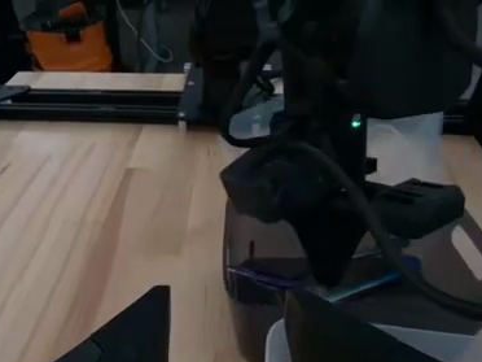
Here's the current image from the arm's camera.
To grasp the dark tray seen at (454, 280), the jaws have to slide right.
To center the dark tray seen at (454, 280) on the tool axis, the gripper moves 0.203 m right and 0.097 m down.
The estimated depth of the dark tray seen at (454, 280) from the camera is 0.347 m.
